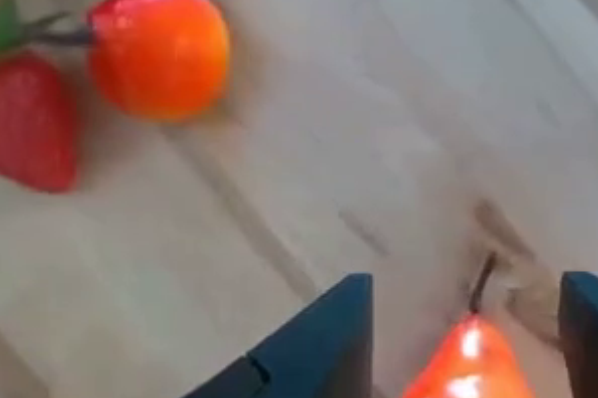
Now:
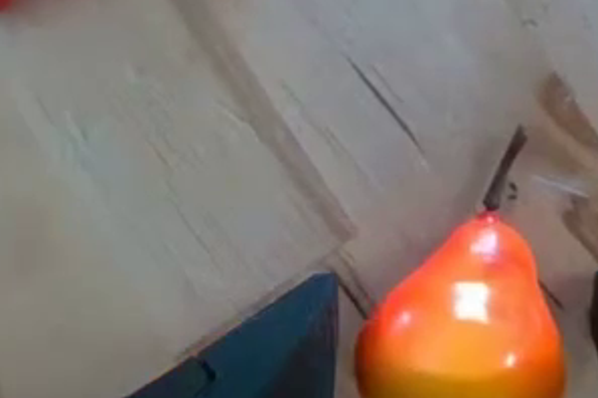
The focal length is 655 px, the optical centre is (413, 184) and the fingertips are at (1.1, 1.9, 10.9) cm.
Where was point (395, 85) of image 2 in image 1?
[371, 220]
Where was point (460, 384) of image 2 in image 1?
out of view
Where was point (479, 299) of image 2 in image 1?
[476, 385]
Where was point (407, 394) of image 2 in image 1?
out of view
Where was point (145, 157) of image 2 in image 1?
[189, 292]
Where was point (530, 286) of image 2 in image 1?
[513, 371]
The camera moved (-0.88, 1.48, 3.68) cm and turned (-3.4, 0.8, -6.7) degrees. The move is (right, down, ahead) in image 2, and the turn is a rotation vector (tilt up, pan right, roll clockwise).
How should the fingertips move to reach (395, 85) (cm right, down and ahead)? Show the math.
In image 1: (371, 220)
Lens distortion: small
Without the rotation = (371, 220) rotated by (3.4, -0.8, 6.7) degrees = (360, 176)
Parallax in y = 176 - 85 = 91 px
Pixels from centre = 176 - 184 = -8 px
Depth = (focal length * move down - pixels from centre * move ahead) / parallax = (655 * 1.48 - (-8) * 3.68) / 91 = (969.4 - (-29.44)) / 91 = 998.84 / 91 = 11.0 cm
Right of the camera = (x - centre x) * depth / focal length = (395 - 413) * 11.0 / 655 = -0.3 cm
Down from the camera = (y - centre y) * depth / focal length = (85 - 184) * 11.0 / 655 = -1.7 cm
Offset = (right, down, depth) - fingertips = (-0.3, -1.7, 11.0) - (1.1, 1.9, 10.9) = (-1.4, -3.6, 0.1) cm
Between the fingers? no
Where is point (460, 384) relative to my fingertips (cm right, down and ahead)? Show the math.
In image 1: out of view, so can't triangulate
Depth ~ 9.4 cm
Right of the camera = (x - centre x) * depth / focal length = (460 - 413) * 9.4 / 655 = 0.7 cm
Down from the camera = (y - centre y) * depth / focal length = (384 - 184) * 9.4 / 655 = 2.9 cm
Offset = (right, down, depth) - fingertips = (0.7, 2.9, 9.4) - (1.1, 1.9, 10.9) = (-0.4, 1.0, -1.5) cm
Between the fingers? yes
